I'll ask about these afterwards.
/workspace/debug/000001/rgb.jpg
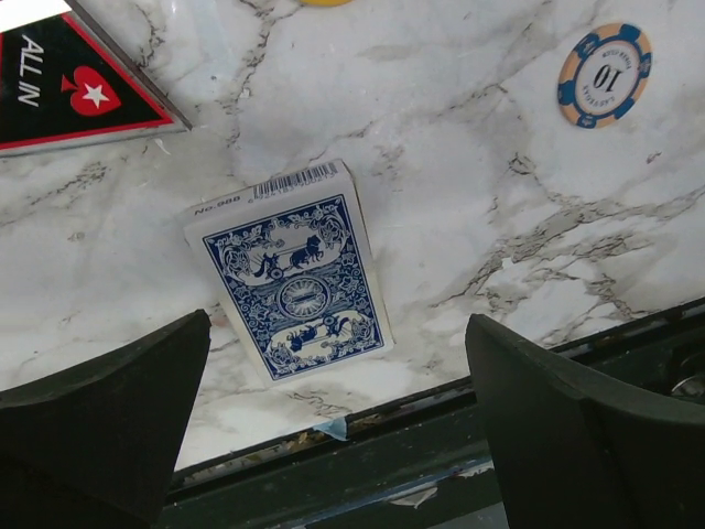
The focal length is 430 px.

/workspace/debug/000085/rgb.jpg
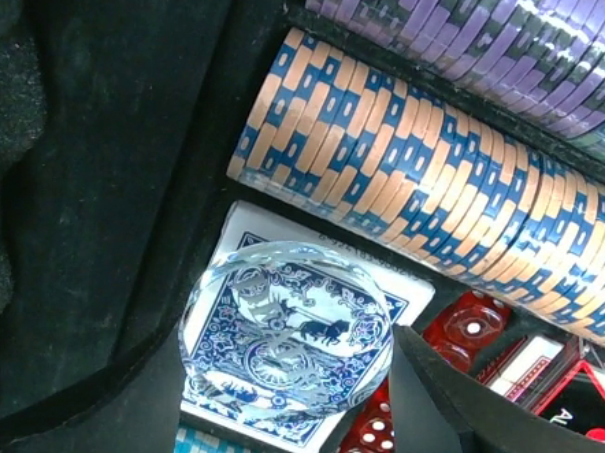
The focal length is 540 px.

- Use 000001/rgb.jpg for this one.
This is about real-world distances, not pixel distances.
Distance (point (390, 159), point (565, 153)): 3.2 inches
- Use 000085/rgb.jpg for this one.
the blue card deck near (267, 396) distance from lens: 7.1 inches
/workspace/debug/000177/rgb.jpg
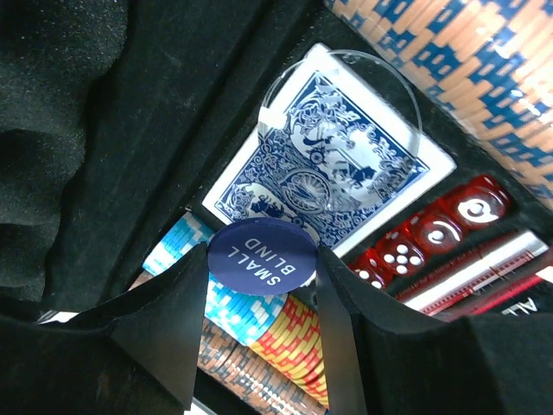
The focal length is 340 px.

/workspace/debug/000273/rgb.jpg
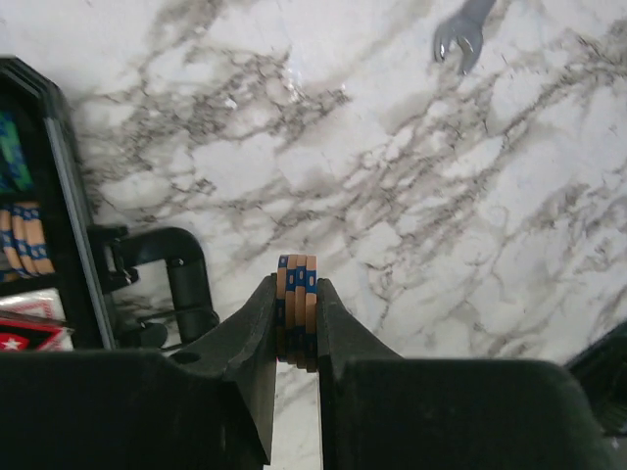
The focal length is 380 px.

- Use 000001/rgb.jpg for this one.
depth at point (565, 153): 7.6 inches
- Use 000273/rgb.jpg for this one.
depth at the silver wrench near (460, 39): 12.4 inches
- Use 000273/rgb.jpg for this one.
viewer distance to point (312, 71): 10.8 inches
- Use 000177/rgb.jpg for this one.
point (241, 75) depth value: 4.4 inches
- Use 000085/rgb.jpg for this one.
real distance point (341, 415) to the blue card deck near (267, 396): 1.2 inches
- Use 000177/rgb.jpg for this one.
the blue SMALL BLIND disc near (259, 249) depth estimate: 5.5 inches
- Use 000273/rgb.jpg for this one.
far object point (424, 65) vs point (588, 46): point (588, 46)
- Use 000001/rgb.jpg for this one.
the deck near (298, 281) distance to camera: 7.0 inches
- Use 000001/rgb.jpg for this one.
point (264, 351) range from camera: 7.6 inches
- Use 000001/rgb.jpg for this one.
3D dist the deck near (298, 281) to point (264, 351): 1.5 inches
